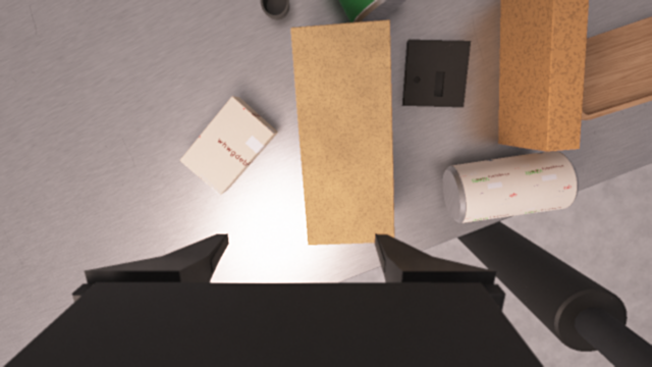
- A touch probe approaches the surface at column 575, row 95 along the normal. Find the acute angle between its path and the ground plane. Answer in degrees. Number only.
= 90
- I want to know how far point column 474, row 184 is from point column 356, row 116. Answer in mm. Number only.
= 146
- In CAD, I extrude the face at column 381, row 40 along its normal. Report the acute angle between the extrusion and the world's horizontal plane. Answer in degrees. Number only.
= 90
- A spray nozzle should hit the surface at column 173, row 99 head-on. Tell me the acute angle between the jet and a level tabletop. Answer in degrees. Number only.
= 90
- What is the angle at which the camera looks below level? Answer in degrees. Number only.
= 79
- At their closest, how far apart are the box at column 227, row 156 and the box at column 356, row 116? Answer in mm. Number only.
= 35
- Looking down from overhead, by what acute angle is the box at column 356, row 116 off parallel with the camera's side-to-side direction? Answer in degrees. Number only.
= 87
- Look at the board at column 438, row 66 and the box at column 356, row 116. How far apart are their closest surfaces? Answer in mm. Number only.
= 26
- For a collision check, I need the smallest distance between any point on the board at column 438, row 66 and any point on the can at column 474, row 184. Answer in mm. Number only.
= 65
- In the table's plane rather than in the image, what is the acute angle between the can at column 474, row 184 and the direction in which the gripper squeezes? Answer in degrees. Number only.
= 9
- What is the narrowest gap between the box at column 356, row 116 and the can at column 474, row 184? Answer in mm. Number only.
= 71
